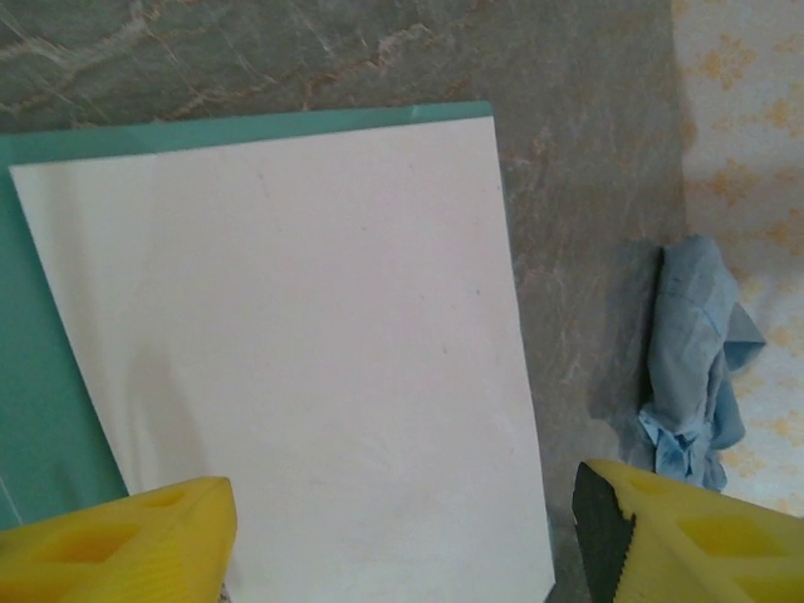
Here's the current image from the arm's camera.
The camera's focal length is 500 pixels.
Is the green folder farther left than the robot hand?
Yes
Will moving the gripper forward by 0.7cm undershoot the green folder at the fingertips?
Yes
